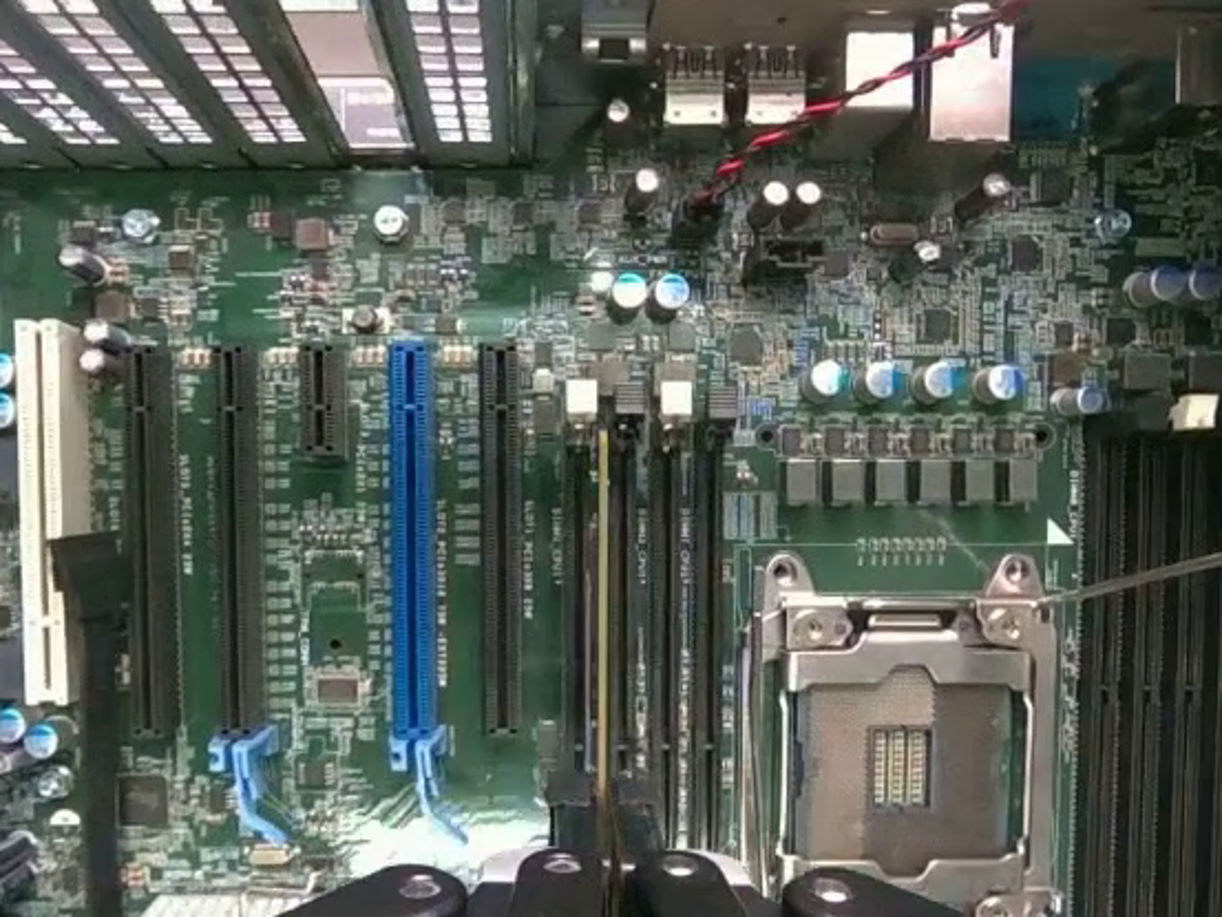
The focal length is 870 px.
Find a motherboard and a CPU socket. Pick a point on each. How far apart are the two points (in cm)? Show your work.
Motherboard: at (498, 487), depth ≈ 20.3 cm
CPU socket: at (915, 705), depth ≈ 20.7 cm
Gap across the image ≈ 11.2 cm
Depth gap = 20.7 − 20.3 = 0.4 cm
Total distance = √(gap across the image² + depth gap²) = √(11.2² + 0.4²) = 11.2 cm
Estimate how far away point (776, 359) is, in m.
0.206
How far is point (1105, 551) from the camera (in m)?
0.206
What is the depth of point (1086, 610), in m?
0.208
